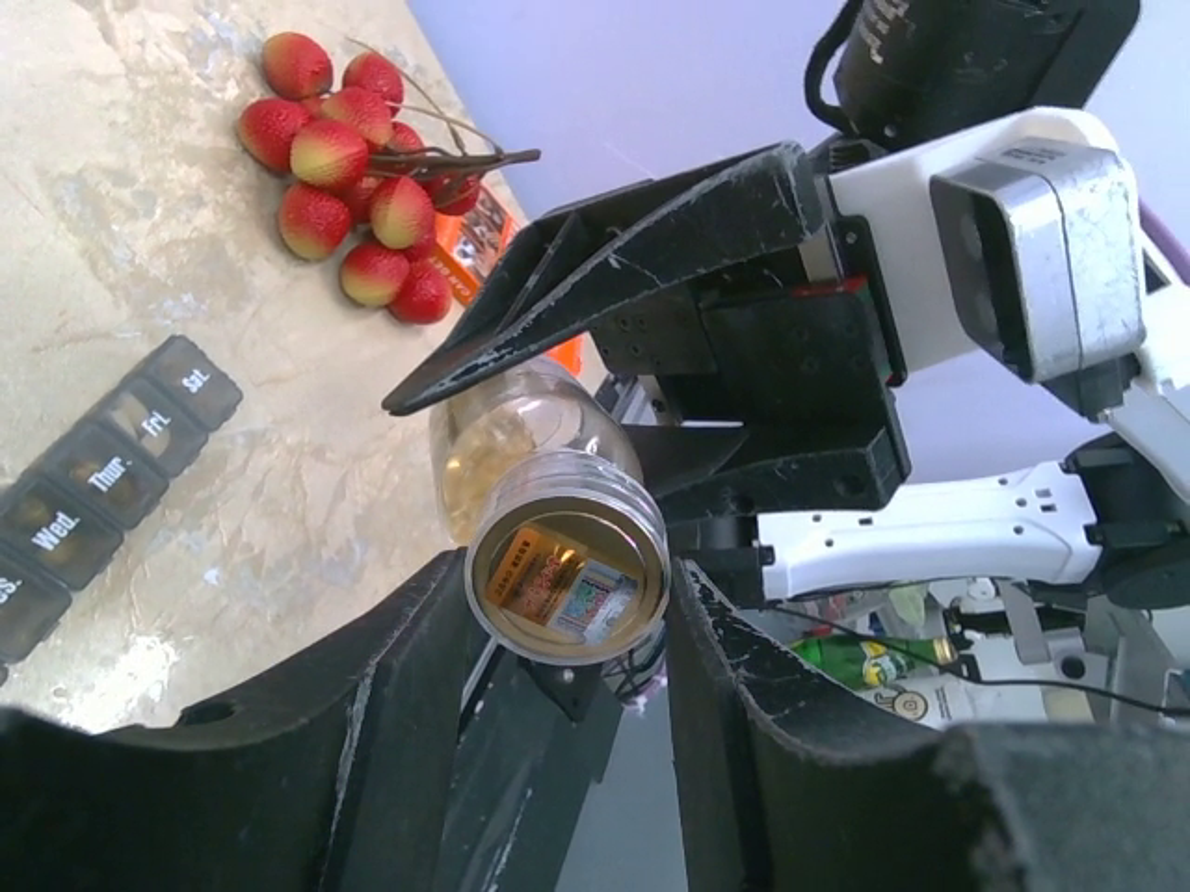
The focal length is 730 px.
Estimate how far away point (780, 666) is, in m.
0.087
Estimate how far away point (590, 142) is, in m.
0.664
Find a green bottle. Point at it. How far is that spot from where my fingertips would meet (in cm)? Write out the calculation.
Where the fingertips would meet: pixel (566, 571), depth ≈ 14.8 cm
Green bottle: pixel (858, 664), depth ≈ 79.0 cm
Ahead = object depth - fingertip depth = 79.0 - 14.8 = 64.2 cm
Right of the fingertips ≈ 28.3 cm
Down from the fingertips ≈ 20.8 cm
Straight-line distance = √(ahead² + right² + down²) = √(64.2² + 28.3² + 20.8²) = 73.2 cm
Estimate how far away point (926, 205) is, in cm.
17.0
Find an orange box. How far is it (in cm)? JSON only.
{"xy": [473, 240], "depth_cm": 52.5}
